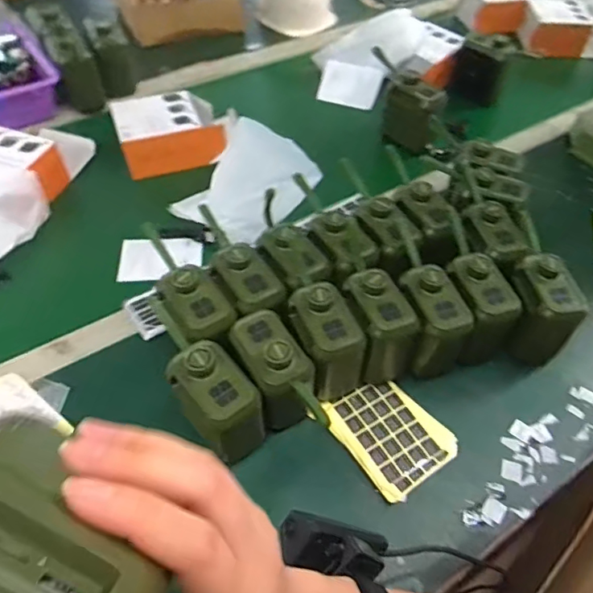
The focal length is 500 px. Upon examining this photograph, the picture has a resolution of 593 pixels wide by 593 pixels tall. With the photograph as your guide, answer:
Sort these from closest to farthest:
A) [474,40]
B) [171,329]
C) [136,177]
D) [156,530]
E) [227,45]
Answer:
[156,530] < [171,329] < [136,177] < [474,40] < [227,45]

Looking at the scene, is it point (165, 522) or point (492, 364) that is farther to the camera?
point (492, 364)

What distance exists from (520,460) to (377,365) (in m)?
0.171

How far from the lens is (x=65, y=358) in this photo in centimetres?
56.4

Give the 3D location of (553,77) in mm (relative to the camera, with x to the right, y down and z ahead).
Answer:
(534, -447, 1053)

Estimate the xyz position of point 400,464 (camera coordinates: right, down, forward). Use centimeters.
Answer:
(10.2, 16.5, 47.1)

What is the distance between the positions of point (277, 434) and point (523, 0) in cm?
99.9

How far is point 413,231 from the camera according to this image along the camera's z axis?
1.821ft

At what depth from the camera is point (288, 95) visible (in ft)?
3.306

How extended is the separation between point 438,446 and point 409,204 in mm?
277

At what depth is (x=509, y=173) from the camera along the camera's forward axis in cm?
62.9

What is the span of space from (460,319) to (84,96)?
0.699 m

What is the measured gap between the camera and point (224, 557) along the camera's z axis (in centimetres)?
16.3

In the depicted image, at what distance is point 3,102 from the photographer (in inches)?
30.71

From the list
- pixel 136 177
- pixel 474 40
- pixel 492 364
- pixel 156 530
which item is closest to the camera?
pixel 156 530

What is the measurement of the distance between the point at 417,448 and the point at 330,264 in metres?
0.209

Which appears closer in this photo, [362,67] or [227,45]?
[362,67]

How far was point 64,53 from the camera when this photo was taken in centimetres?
78.5

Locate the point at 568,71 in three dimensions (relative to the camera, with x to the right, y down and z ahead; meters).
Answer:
(0.552, -0.450, 1.027)

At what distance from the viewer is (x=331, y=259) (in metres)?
0.539

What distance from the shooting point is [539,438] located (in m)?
0.489

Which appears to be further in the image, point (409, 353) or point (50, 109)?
point (50, 109)

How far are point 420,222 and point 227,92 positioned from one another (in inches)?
22.82
